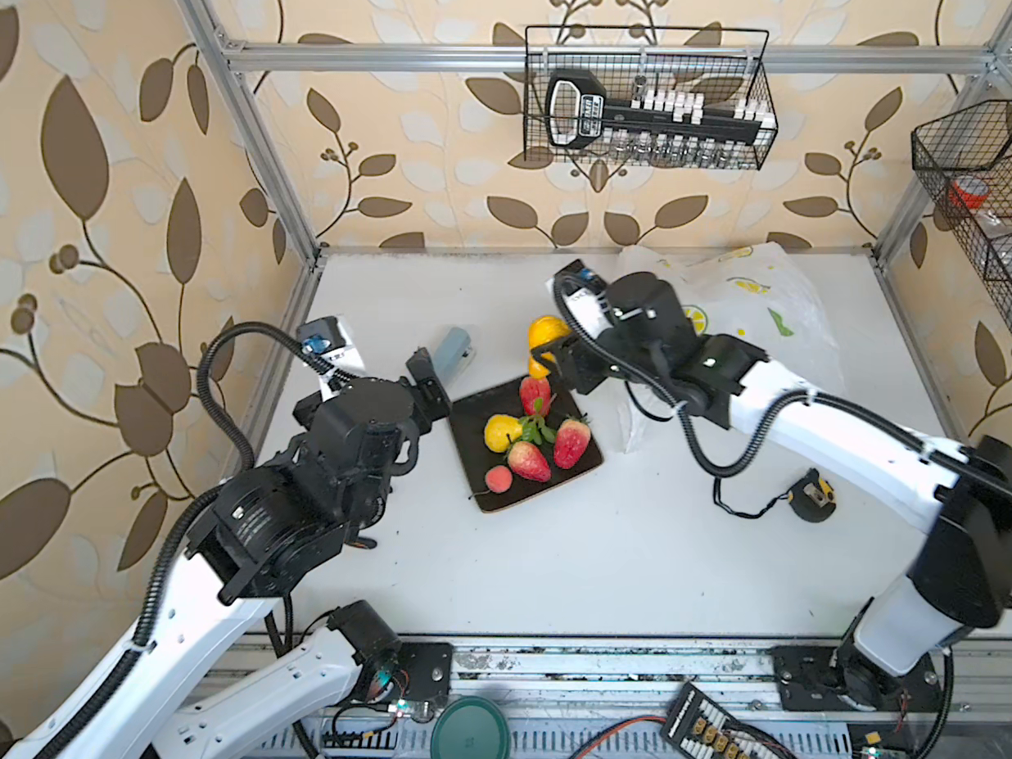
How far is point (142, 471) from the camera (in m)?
0.802
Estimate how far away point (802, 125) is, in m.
1.041
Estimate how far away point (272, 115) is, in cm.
103.3
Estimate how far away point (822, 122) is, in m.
1.030
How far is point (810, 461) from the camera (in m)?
0.529
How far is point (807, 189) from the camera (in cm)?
113.5
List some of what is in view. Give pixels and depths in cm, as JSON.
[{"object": "pink fake peach", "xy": [499, 478], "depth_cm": 88.6}, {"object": "black tool set in basket", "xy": [579, 115], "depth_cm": 86.1}, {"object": "black connector board", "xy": [720, 744], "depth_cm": 69.5}, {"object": "red black cable", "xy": [601, 737], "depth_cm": 71.6}, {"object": "red cap plastic bottle", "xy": [1006, 242], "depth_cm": 71.3}, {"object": "green round lid", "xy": [471, 743], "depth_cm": 62.5}]
